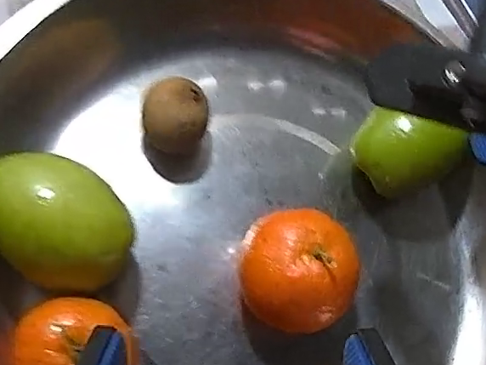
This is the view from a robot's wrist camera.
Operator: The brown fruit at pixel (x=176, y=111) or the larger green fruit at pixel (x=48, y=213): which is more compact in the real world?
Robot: The brown fruit
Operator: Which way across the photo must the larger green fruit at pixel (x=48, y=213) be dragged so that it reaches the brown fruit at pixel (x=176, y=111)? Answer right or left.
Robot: Right
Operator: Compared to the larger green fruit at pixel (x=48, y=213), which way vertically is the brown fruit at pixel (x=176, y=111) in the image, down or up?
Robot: Up
